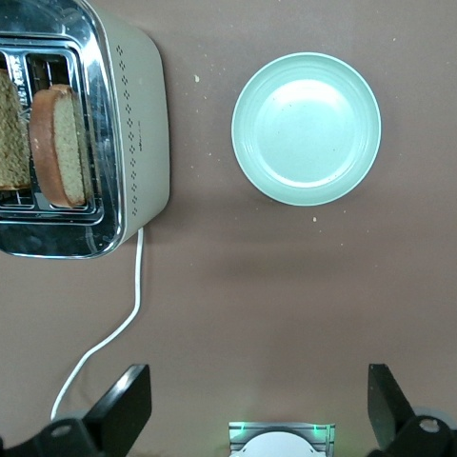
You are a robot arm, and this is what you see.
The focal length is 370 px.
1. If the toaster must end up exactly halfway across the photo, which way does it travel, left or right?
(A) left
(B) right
B
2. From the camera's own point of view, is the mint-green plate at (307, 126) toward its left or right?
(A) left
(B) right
B
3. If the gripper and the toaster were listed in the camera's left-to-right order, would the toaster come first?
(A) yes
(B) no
A
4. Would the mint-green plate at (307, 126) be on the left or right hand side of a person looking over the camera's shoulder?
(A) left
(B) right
B
